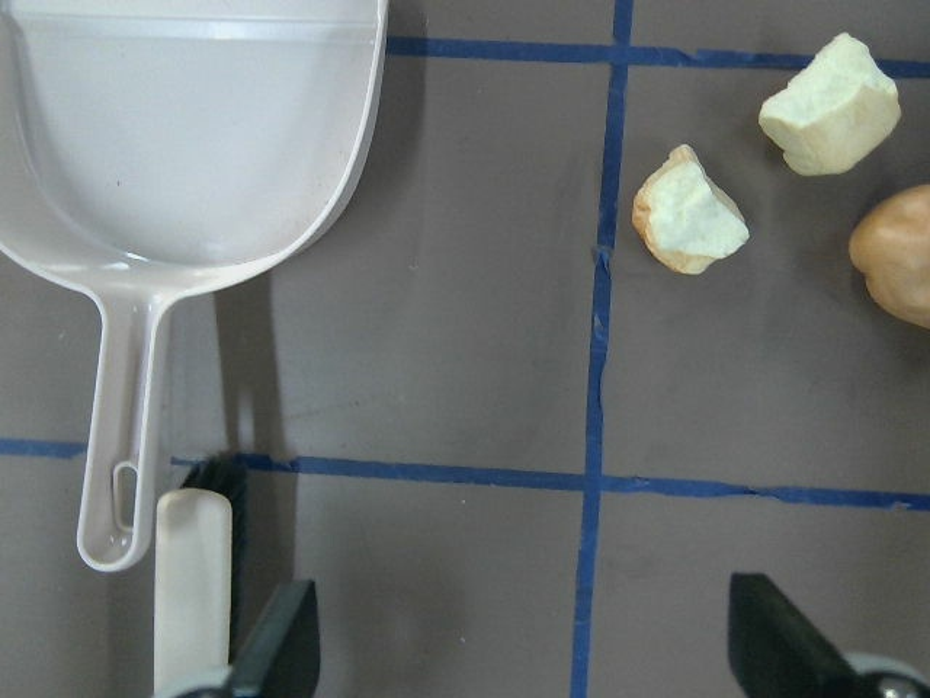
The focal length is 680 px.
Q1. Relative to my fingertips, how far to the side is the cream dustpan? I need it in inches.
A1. left 6.8 in

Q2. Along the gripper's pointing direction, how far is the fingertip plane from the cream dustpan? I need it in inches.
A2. 9.4 in

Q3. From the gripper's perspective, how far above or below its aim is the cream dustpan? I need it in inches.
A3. up 5.9 in

